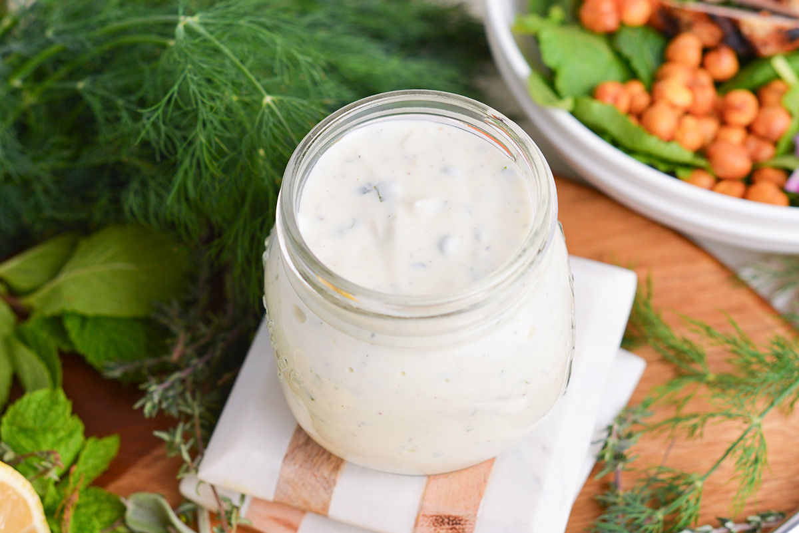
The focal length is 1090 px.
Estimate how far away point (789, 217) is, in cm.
37.1
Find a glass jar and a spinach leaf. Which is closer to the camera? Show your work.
Glass jar: pixel (420, 343), depth ≈ 26.2 cm
Spinach leaf: pixel (631, 132), depth ≈ 40.2 cm
Comparison: 26.2 < 40.2
Closer: glass jar
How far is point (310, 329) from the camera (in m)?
0.27
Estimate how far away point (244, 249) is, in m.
0.36
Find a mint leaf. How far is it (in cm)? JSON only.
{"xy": [115, 275], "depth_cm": 38.3}
